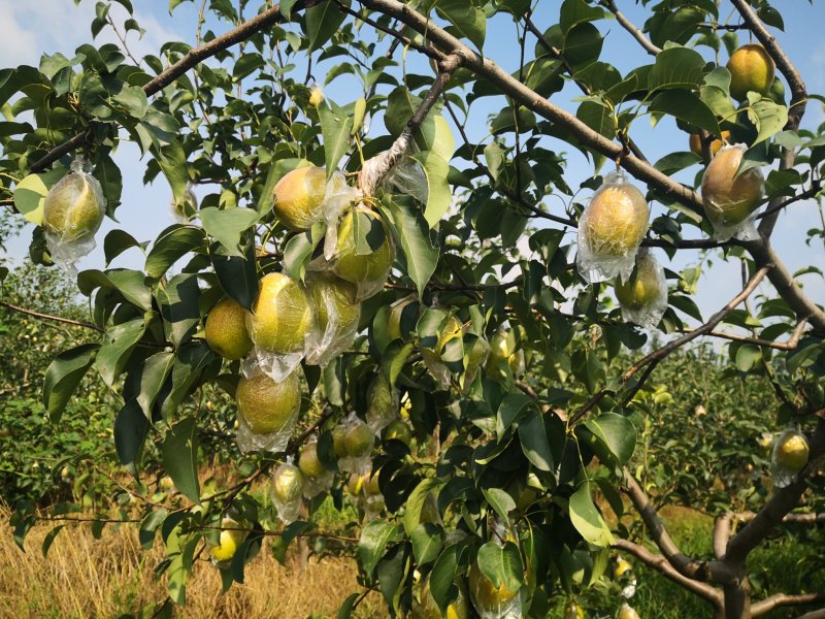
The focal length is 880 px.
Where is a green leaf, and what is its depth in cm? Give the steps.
Pixel: (414, 240)
Edge pixels: (400, 196), (423, 293)
Size in pixels = √((423 - 400)² + (293 - 196)²) = 100 px
True size ≈ 11.1 cm
Depth = focal length · true size / size in pixels = 880 · 11.1 / 100 = 97.7 cm
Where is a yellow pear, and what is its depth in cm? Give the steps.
Pixel: (279, 315)
Edge pixels: (277, 352), (282, 273)
Size in pixels = √((282 - 277)² + (352 - 273)²) = 79 px
True size ≈ 8.7 cm
Depth = focal length · true size / size in pixels = 880 · 8.7 / 79 = 96.9 cm
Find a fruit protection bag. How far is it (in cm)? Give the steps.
Pixel: (73, 215)
Edge pixels: (64, 268), (83, 157)
Size in pixels = √((83 - 64)² + (268 - 157)²) = 113 px
True size ≈ 15.0 cm
Depth = focal length · true size / size in pixels = 880 · 15.0 / 113 = 116.8 cm
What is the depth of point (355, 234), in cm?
95.1
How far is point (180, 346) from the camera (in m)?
1.010
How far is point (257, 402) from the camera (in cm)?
102.7
